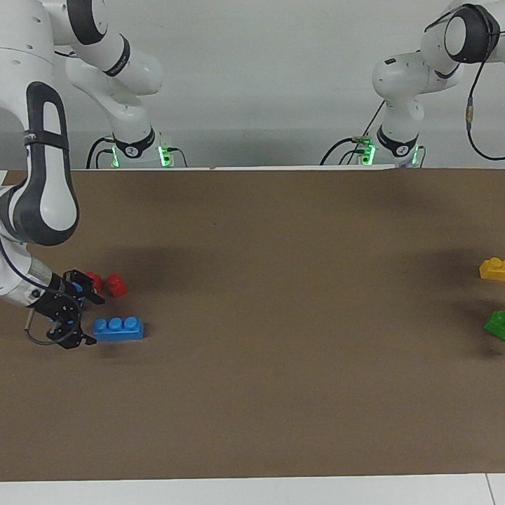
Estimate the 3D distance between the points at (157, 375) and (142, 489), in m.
0.208
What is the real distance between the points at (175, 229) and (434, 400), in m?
0.722
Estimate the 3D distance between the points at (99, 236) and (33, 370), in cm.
35.4
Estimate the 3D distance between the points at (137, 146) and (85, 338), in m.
0.647
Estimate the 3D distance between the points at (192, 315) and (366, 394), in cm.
41.0
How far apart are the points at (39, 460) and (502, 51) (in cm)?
113.6
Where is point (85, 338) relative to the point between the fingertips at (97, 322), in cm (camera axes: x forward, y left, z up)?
-5.4, 0.2, -2.3
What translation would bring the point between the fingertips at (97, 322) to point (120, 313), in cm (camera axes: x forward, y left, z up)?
6.9, -2.4, 0.9
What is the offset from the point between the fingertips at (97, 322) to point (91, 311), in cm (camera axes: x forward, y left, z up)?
6.8, 4.0, 1.3
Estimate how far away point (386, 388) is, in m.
0.884
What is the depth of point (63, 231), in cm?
68.0
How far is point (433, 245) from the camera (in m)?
1.095
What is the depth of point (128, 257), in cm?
106.3
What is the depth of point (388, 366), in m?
0.911
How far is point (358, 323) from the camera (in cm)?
96.8
